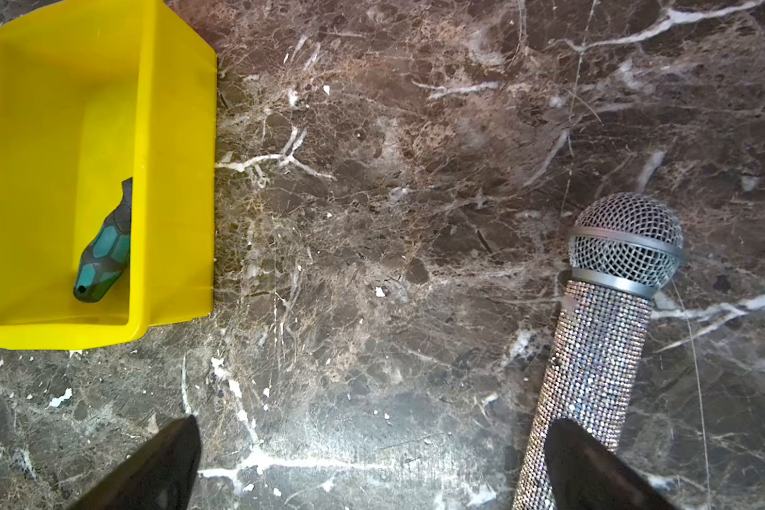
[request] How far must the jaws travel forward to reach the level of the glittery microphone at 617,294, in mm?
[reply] Projected onto the approach axis, the distance from the fingertips to the glittery microphone at 617,294 comes to 76 mm.
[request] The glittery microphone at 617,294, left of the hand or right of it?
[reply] In the photo, the glittery microphone at 617,294 is found to the right of the gripper.
